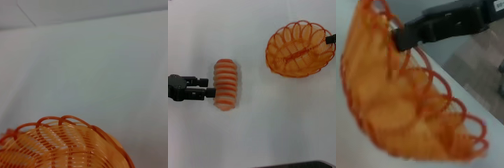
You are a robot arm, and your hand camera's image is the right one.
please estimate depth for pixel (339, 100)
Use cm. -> Around 49.3cm
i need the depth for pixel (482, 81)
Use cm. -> Around 296.8cm
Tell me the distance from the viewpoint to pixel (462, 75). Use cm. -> Around 280.7cm
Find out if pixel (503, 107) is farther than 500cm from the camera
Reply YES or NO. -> NO
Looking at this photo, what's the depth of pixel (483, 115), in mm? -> Around 763mm
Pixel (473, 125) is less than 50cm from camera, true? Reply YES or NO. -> NO
